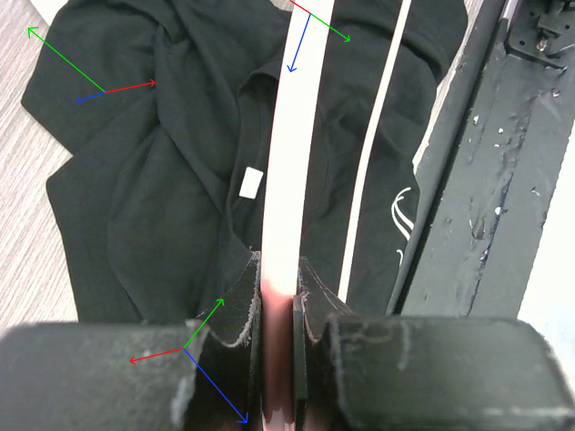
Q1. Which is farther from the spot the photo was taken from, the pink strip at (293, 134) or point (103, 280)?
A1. Point (103, 280)

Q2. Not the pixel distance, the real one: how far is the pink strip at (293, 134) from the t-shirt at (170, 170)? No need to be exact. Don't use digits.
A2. Twenty-five centimetres

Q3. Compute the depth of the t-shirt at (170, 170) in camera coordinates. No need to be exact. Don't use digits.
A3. Thirty-one centimetres

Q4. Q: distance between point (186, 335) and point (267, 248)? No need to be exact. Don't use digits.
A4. Seven centimetres

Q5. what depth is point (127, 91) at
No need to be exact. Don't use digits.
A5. Thirty-five centimetres

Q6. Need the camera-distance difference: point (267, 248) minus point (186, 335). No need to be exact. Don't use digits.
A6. Seven centimetres

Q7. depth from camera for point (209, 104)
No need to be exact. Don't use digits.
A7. Thirty-four centimetres

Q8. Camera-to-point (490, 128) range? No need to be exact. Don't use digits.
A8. Thirty-seven centimetres

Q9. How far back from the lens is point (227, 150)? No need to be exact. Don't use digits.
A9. Thirty-three centimetres

